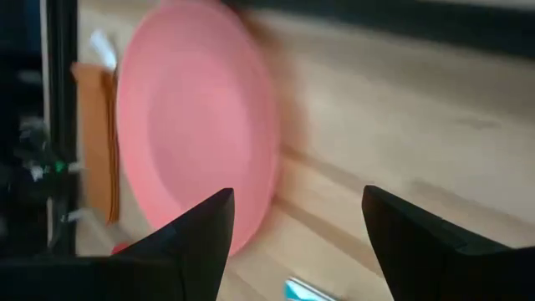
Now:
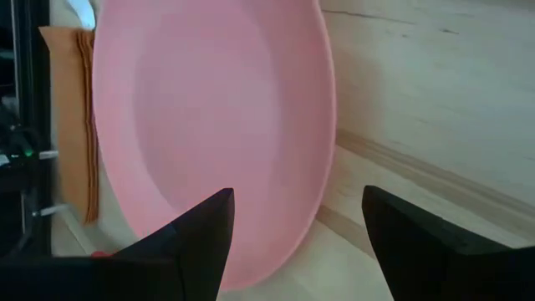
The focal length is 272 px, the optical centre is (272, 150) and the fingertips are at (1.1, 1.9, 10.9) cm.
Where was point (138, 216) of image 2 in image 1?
[154, 213]
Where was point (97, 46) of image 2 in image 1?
[120, 86]
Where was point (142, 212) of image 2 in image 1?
[157, 211]
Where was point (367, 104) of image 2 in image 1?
[299, 129]
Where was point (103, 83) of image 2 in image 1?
[126, 113]
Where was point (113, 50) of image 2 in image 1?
[134, 88]
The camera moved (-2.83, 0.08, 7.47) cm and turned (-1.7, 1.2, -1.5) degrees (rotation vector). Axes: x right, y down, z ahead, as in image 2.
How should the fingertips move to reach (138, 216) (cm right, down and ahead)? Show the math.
In image 1: (154, 213)
Lens distortion: small
Corrected for the turn = (154, 213) rotated by (1.7, -1.2, 1.5) degrees = (146, 202)
Shift in y = 202 - 216 = -14 px
Pixels from centre = 202 - 150 = 52 px
Depth = (focal length · move down - pixels from centre · move ahead) / shift = (272 · 0.08 - 52 · 7.47) / (-14) = (21.76 - 388.44) / (-14) = -366.68 / (-14) = 26.2 cm
Right of the camera ≈ -13.0 cm
Down from the camera ≈ 6.4 cm
Offset = (right, down, depth) - fingertips = (-13.0, 6.4, 26.2) - (1.1, 1.9, 10.9) = (-14.1, 4.5, 15.3) cm
Would closing now pinch that exact spot? no
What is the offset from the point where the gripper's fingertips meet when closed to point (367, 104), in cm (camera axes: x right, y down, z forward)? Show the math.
In image 1: (299, 129)
Lens distortion: small
Corrected for the turn = (299, 129) rotated by (1.7, -1.2, 1.5) degrees = (294, 122)
Shift in x = 294 - 367 = -73 px
Pixels from centre = 294 - 272 = 22 px
Depth = (focal length · move right - pixels from centre · move ahead) / shift = (272 · (-2.83) - 22 · 7.47) / (-73) = (-769.76 - 164.34) / (-73) = -934.1 / (-73) = 12.8 cm
Right of the camera = (x - centre x) · depth / focal length = (367 - 272) · 12.8 / 272 = 4.5 cm
Down from the camera = (y - centre y) · depth / focal length = (104 - 150) · 12.8 / 272 = -2.2 cm
Offset = (right, down, depth) - fingertips = (4.5, -2.2, 12.8) - (1.1, 1.9, 10.9) = (3.4, -4.1, 1.9) cm
Would closing now pinch that exact spot? no
